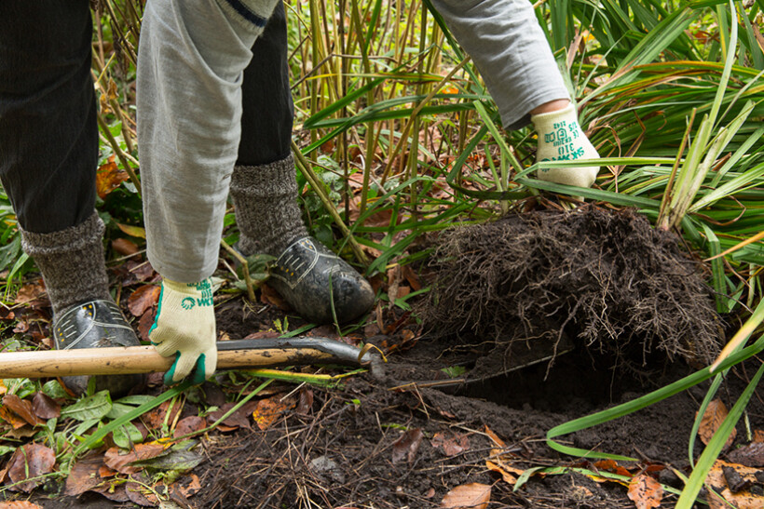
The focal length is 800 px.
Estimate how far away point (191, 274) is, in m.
0.98
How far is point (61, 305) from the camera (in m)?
1.28
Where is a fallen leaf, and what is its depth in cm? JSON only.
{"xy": [131, 457], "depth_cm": 108.4}
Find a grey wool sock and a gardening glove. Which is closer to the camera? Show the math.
Grey wool sock: at (71, 262), depth ≈ 124.6 cm
Gardening glove: at (185, 329), depth ≈ 105.7 cm
Comparison: 105.7 < 124.6
Closer to the camera: gardening glove
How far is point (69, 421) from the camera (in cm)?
116.7
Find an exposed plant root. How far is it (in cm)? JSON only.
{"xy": [571, 287], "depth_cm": 102.5}
